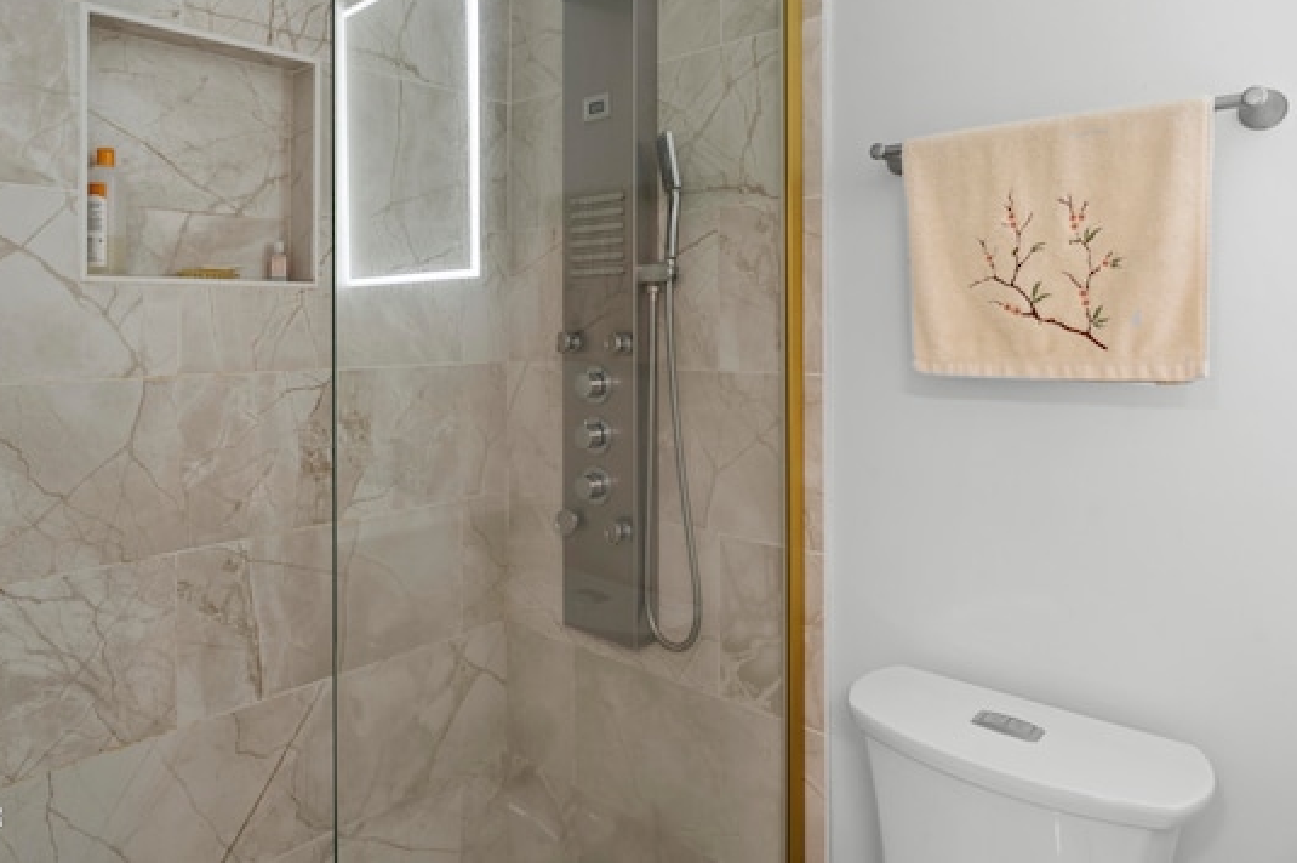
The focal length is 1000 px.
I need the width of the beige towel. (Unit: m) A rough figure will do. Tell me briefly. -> The beige towel has a width of 0.4 metres.
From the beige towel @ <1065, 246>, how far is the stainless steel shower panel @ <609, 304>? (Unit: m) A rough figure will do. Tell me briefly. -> The beige towel @ <1065, 246> and the stainless steel shower panel @ <609, 304> are 0.7 metres apart.
